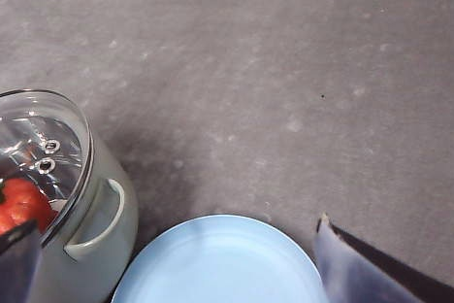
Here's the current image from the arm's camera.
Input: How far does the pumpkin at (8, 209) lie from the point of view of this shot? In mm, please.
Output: ~421mm
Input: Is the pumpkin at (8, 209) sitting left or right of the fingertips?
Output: left
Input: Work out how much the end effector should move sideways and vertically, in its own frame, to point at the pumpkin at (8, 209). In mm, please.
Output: 163mm to the left, then 136mm down
